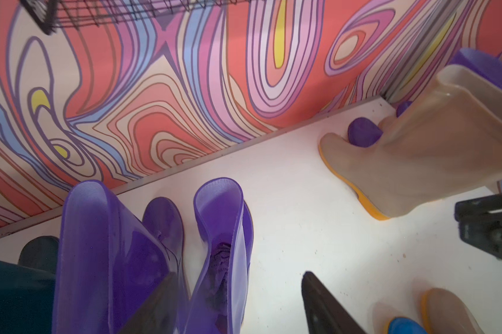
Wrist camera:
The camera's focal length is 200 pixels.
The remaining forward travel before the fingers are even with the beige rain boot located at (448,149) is 20 centimeters.
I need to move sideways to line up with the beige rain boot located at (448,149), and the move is 30 centimeters to the right.
